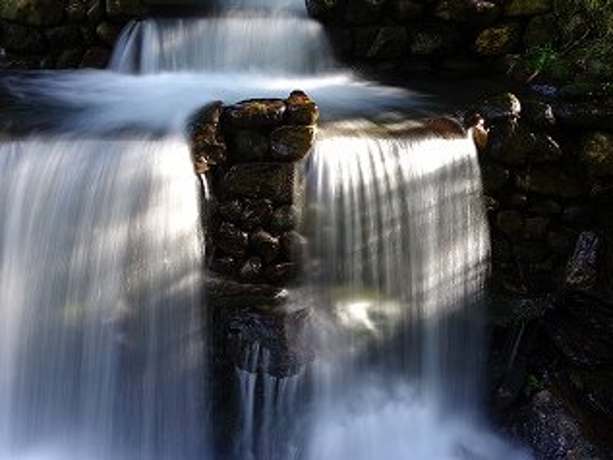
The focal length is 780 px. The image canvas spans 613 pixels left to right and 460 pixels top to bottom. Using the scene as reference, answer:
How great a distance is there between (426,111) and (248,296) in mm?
2011

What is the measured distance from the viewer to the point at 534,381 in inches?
216

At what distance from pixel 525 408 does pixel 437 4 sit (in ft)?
11.9

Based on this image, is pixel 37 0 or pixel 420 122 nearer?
pixel 420 122

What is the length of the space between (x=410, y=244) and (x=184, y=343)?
160 cm

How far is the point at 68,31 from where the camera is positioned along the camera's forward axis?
6.82m

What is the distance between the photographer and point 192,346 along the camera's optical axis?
4.82 meters

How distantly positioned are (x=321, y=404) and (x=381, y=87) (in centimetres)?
288

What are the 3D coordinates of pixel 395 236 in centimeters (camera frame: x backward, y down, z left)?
(-514, 4, -56)

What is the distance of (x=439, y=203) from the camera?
5.23 metres

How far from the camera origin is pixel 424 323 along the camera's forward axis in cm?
530

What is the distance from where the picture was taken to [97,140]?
4972 mm

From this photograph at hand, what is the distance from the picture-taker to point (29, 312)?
475 centimetres

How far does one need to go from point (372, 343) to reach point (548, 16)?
360cm

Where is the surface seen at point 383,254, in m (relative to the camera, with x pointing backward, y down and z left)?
(-5.13, 0.16, -0.49)

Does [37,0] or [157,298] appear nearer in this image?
[157,298]

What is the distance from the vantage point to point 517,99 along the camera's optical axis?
5.59m

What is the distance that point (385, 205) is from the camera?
507 centimetres

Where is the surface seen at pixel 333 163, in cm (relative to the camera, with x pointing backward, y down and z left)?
(-498, -42, -16)

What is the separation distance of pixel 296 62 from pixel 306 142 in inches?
94.9
